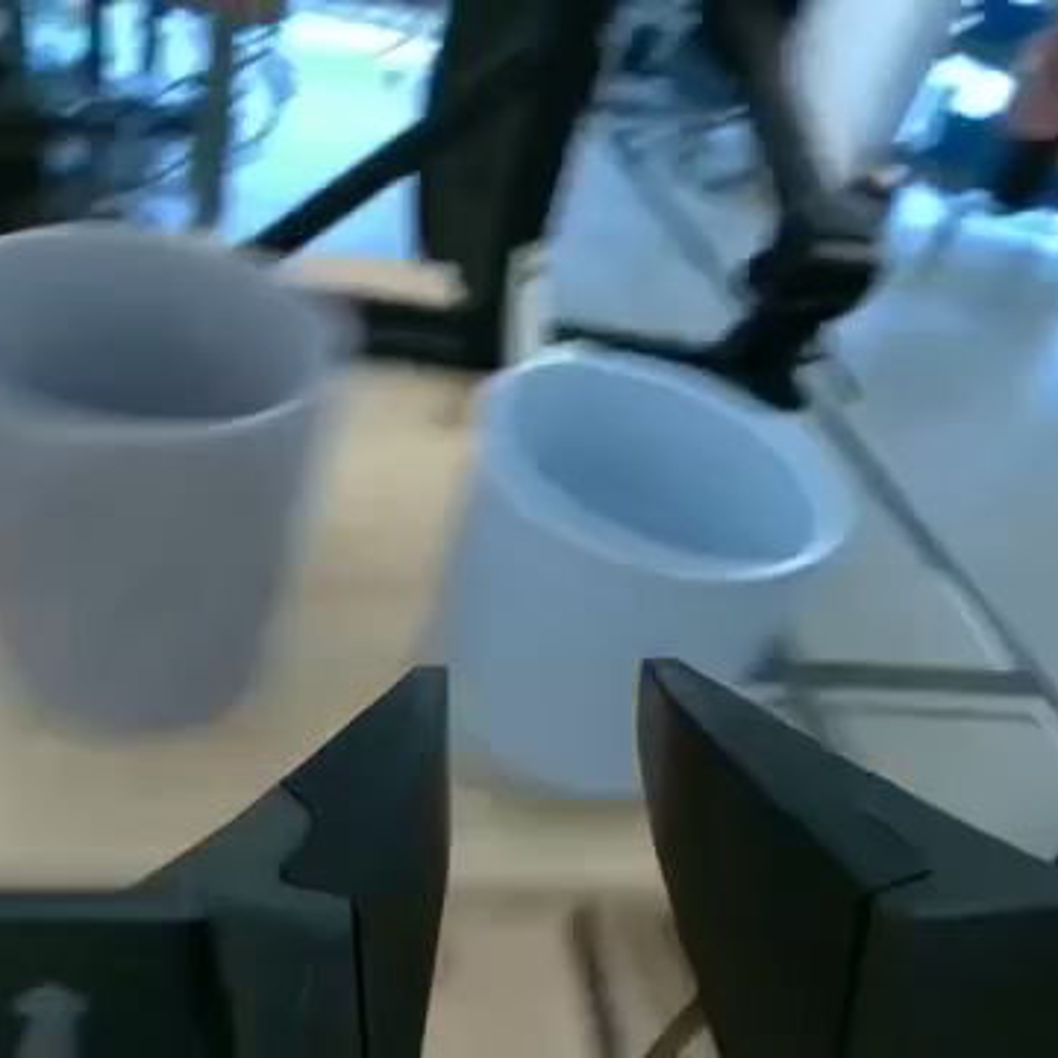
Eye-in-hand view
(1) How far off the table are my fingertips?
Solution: 4.6 inches.
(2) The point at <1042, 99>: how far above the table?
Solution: 4.7 inches.
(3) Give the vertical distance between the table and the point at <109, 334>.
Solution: 2.9 inches.
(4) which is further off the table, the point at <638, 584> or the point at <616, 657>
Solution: The point at <638, 584>.
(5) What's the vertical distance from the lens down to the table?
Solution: 7.8 inches.
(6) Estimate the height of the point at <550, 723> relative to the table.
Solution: 0.9 inches.
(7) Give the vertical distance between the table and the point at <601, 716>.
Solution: 1.3 inches.
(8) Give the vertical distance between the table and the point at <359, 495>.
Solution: 0.0 inches.
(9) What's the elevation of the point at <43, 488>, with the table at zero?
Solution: 3.1 inches.
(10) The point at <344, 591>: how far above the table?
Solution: 0.0 inches.
